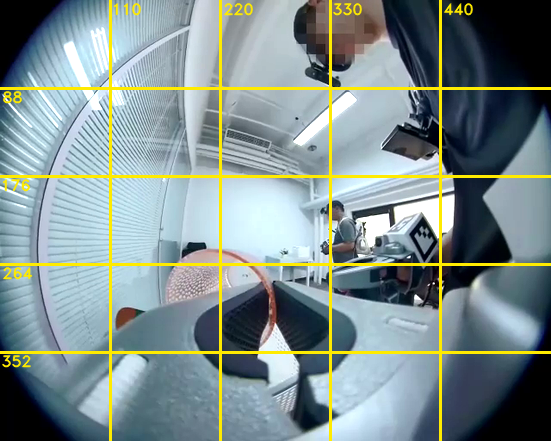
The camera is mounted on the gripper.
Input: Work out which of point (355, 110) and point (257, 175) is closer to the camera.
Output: point (355, 110)
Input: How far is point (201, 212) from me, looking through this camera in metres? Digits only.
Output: 2.39
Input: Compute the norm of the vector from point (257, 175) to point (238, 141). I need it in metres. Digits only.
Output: 1.03
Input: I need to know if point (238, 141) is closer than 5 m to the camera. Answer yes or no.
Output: yes
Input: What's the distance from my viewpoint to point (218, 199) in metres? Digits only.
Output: 2.58
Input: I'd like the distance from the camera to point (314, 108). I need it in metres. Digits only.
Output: 1.90
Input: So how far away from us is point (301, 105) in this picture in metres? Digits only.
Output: 1.87
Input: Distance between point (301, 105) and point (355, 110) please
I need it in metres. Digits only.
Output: 1.00
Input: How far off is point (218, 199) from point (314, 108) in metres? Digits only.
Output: 2.58
